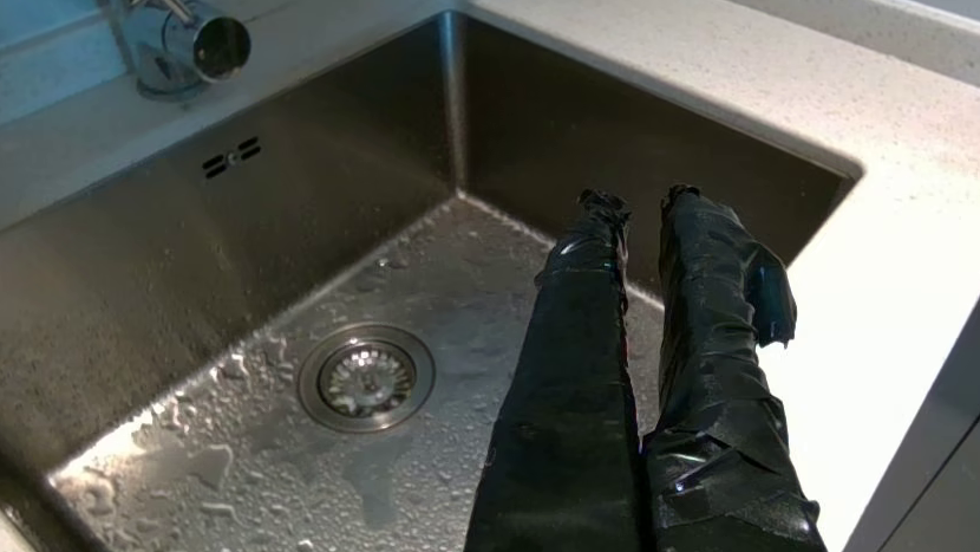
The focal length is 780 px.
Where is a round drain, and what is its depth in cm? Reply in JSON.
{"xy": [367, 368], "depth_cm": 65.7}
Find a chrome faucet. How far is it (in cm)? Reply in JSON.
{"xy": [189, 40], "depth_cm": 48.7}
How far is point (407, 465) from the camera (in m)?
0.595
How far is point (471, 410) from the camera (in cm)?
63.1
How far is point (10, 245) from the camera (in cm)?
47.5
